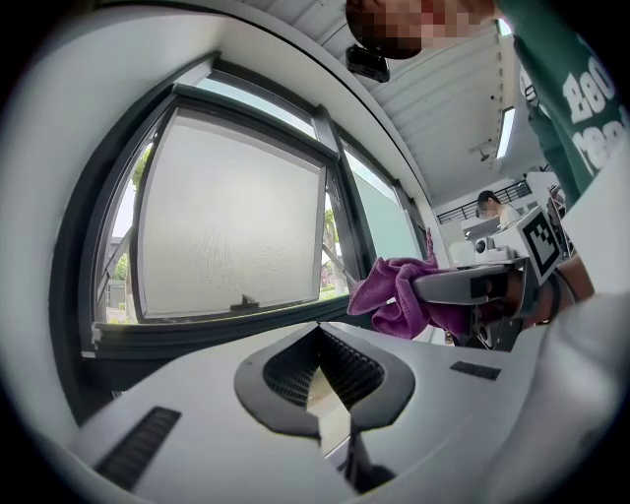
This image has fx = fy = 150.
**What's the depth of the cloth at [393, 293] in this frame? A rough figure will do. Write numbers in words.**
fifteen centimetres

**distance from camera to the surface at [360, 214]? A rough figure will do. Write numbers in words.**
sixty-seven centimetres

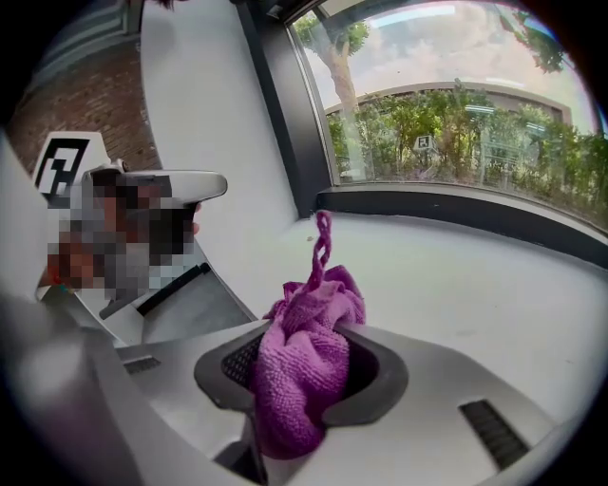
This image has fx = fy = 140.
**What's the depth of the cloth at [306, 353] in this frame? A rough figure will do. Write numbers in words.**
six centimetres

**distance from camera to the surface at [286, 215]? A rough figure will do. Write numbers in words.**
thirty-six centimetres

